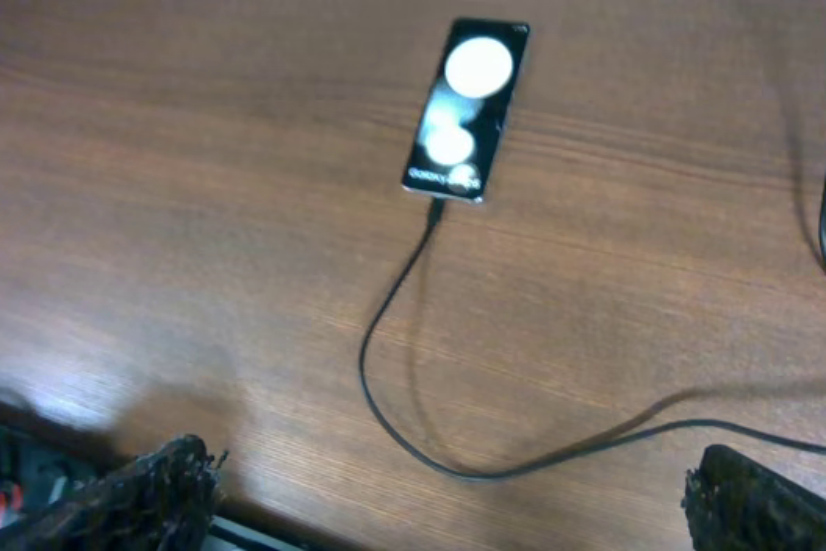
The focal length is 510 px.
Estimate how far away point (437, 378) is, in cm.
37.3
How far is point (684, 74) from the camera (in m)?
0.396
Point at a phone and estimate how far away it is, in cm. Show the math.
Pixel: (463, 119)
Opposite edges: (429, 95), (505, 117)
Apparent size = sqrt((505 - 429)^2 + (117 - 95)^2) = 79 px
Real size: about 6.9 cm
Distance from the camera = focal length * real size / apparent size = 510 * 6.9 / 79 = 44.5 cm
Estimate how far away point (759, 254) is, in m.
0.350
